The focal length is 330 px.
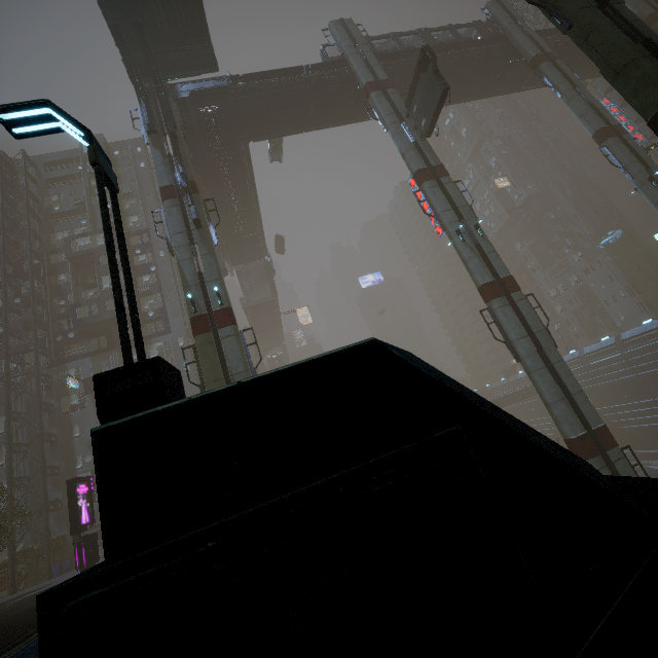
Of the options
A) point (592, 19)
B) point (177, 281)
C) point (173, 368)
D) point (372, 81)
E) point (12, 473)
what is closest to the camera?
point (173, 368)

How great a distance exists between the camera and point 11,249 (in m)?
38.3

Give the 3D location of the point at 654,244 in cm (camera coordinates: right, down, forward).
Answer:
(7511, -1958, 7594)

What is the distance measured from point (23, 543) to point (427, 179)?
4413 cm

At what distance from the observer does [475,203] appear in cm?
7269

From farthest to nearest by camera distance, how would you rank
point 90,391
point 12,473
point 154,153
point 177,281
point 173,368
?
point 177,281 > point 90,391 > point 12,473 > point 154,153 > point 173,368

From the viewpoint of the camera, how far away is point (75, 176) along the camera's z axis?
44.1 meters

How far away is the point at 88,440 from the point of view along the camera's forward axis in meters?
32.1

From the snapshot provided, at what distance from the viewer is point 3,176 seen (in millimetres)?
40094

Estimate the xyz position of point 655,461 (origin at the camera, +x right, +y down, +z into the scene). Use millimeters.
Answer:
(36990, 14971, 37281)

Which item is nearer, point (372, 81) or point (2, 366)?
point (372, 81)

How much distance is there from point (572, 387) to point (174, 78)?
31.8 metres

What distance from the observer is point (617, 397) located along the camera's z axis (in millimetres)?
43312

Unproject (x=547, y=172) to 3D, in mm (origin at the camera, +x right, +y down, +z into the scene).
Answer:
(39844, -28594, 60000)

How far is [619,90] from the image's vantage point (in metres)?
10.4

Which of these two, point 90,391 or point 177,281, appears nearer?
point 90,391

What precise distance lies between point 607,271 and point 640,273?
638 centimetres

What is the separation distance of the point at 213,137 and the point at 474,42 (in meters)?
25.1

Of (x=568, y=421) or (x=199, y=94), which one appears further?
(x=199, y=94)

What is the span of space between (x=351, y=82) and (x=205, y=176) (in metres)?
15.7

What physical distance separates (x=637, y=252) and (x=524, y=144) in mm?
27524

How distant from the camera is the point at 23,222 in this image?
124 feet

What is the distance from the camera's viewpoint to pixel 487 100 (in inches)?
2623
